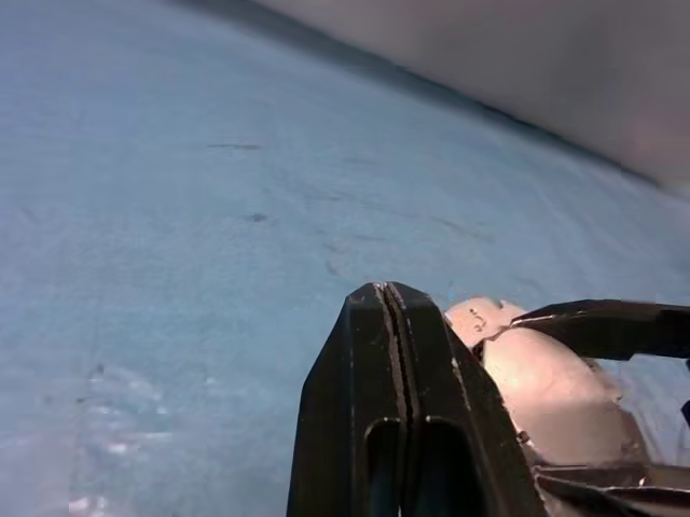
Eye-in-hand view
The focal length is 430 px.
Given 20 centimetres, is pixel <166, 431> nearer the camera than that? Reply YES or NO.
YES

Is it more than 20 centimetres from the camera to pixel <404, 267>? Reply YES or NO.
YES

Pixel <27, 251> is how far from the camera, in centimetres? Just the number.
15.7

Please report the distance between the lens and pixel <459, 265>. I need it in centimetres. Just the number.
27.8

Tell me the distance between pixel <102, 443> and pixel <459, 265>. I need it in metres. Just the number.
0.219

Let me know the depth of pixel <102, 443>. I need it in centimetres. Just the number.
12.6

